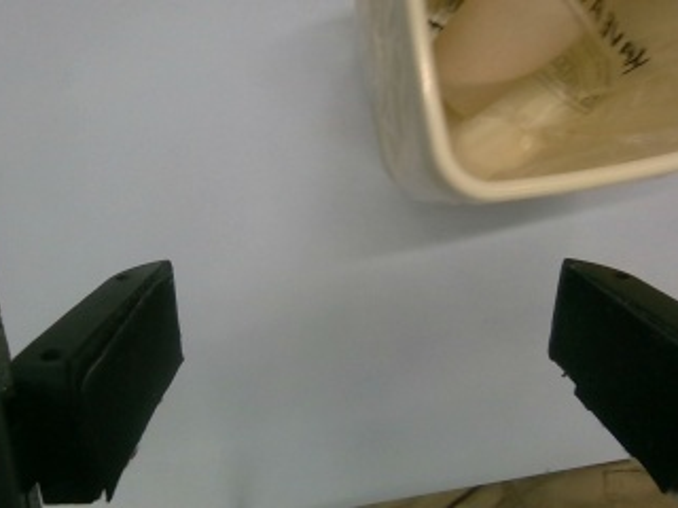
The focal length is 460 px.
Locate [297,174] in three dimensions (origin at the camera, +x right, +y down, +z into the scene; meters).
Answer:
(-0.030, -0.058, 0.333)

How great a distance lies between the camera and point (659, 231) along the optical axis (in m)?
0.37

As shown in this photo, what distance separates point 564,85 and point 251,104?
8.56 inches

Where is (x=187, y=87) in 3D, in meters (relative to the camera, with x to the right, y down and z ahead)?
(-0.107, -0.117, 0.318)

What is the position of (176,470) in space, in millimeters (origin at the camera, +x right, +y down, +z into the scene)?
(-127, 169, 351)

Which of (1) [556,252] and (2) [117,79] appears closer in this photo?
(2) [117,79]

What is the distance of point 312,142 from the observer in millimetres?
332

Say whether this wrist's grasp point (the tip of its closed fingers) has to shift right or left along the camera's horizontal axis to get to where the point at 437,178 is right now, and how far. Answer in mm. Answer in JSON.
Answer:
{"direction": "right", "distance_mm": 38}

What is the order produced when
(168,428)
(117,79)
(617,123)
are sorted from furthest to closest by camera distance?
(168,428)
(117,79)
(617,123)

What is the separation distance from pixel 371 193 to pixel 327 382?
0.15 metres

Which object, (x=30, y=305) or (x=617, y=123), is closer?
(x=617, y=123)

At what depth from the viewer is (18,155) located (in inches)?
12.28

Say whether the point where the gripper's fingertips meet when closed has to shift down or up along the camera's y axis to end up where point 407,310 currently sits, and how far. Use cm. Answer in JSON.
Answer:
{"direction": "down", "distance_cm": 3.5}

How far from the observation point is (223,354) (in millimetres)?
343

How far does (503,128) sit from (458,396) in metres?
0.21

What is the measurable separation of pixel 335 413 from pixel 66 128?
288mm

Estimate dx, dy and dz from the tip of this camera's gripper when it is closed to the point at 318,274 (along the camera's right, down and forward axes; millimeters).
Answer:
(-20, 7, 230)

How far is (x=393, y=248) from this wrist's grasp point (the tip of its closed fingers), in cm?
23.6

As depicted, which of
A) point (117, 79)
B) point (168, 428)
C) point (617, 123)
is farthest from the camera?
point (168, 428)

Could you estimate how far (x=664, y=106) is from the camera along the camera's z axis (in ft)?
0.83

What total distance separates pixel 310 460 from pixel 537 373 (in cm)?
19.3

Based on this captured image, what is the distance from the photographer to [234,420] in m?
0.35

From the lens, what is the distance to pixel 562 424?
1.247 feet

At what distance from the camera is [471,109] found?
12.32 inches

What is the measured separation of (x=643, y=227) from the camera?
366 millimetres

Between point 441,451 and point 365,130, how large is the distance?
0.852 ft

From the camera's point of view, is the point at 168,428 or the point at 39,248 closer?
the point at 39,248
